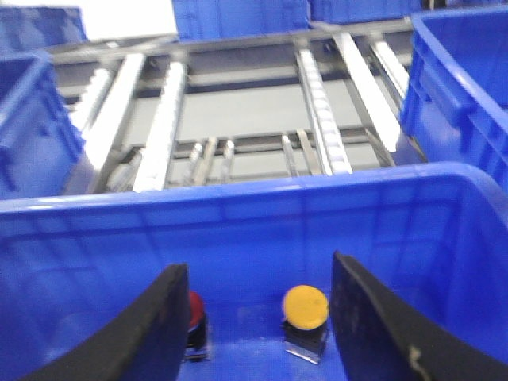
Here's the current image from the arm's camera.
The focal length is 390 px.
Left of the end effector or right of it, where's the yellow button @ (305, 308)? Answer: right
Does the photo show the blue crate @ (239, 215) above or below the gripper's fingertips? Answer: above
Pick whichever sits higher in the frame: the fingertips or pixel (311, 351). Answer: the fingertips
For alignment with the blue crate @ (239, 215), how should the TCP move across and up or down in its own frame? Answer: left: 1.5 centimeters, then down: 7.5 centimeters
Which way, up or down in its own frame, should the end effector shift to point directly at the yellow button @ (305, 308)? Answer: down
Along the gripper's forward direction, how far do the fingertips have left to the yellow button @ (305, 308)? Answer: 17.7 centimeters
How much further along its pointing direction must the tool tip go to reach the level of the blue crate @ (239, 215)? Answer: 20.8 centimeters
